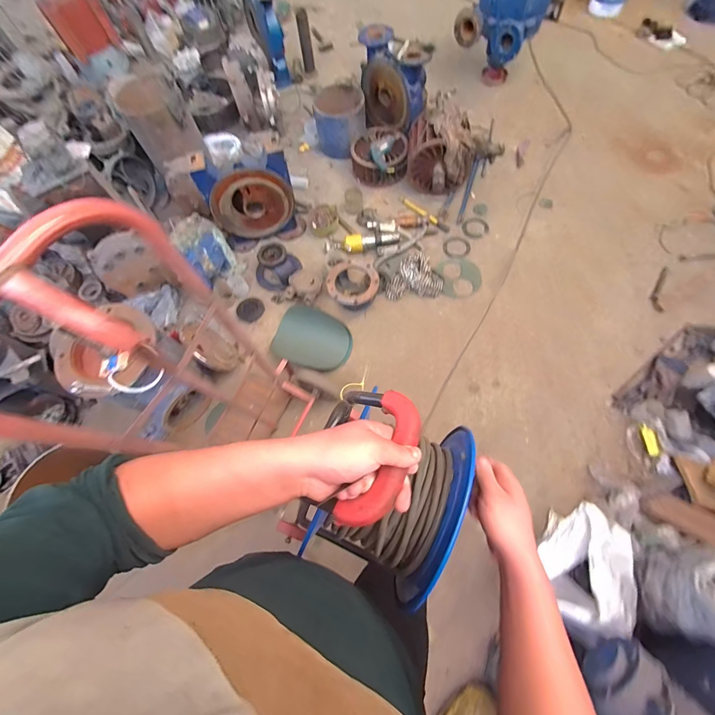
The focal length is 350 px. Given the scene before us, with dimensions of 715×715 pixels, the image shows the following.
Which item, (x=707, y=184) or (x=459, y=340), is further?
(x=707, y=184)

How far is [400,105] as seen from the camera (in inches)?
76.27

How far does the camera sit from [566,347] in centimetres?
161.1

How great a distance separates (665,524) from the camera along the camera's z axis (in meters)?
1.174

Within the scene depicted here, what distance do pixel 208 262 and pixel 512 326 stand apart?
149.7cm

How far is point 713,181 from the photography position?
1.892m

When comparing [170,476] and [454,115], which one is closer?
[170,476]

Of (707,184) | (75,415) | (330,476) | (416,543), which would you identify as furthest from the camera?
(707,184)

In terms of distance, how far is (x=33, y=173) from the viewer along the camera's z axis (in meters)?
1.312

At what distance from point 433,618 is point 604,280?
1.653 metres

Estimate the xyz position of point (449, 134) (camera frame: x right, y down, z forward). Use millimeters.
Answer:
(454, -1098, 1712)

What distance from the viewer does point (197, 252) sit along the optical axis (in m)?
1.628

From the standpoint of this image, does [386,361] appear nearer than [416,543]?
No

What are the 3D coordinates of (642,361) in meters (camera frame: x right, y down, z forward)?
(1.234, 0.018, 1.511)

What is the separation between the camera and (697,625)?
896 mm

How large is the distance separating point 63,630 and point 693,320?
2.264m

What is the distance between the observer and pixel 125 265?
1.568m

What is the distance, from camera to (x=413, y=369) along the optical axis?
1627 mm

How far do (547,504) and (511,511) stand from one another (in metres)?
1.123

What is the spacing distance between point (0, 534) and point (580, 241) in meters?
2.221

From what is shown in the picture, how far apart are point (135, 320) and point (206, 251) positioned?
587mm

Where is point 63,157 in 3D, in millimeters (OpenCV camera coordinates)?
(-1102, -749, 1304)

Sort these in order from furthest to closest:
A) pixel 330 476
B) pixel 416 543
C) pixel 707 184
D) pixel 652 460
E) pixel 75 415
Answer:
pixel 707 184, pixel 75 415, pixel 652 460, pixel 416 543, pixel 330 476
